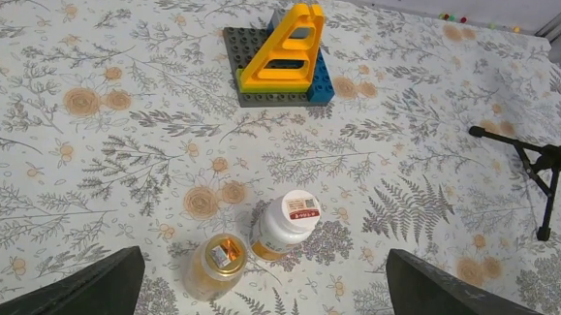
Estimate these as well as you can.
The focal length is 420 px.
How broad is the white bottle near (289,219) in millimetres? roughly 45 millimeters
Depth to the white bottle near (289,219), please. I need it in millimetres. It's 384 millimeters away.
